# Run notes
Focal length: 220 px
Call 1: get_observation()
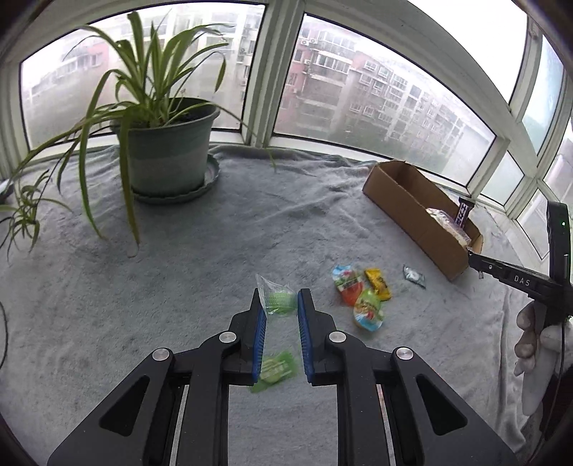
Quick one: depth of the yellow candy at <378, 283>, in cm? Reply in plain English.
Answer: Estimated at 24.7 centimeters.
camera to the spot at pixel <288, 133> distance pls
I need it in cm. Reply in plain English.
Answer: About 45.0 centimeters from the camera.
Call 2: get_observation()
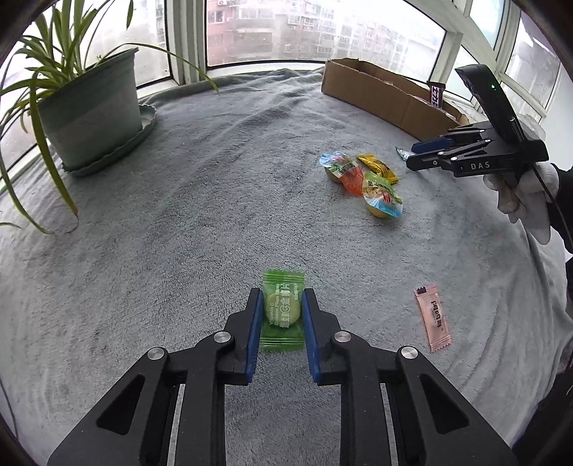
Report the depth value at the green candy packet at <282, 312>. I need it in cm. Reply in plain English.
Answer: I'd estimate 11.2 centimeters.
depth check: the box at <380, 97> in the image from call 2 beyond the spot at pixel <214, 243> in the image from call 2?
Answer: yes
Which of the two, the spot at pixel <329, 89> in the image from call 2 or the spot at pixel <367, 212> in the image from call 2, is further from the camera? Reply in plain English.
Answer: The more distant is the spot at pixel <329, 89> in the image from call 2.
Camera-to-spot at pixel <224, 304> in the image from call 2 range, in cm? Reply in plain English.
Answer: Close to 12.2 centimeters.
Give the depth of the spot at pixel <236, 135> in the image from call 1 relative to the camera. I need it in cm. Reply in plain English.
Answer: The depth is 41.3 centimeters.
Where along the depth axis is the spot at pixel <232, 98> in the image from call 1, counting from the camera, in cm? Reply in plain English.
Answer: Roughly 36.5 centimeters.
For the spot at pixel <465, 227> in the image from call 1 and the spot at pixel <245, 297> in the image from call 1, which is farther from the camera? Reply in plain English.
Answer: The spot at pixel <465, 227> in the image from call 1 sits farther back.
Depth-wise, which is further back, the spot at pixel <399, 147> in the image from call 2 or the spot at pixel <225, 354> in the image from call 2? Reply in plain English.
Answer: I think the spot at pixel <399, 147> in the image from call 2.
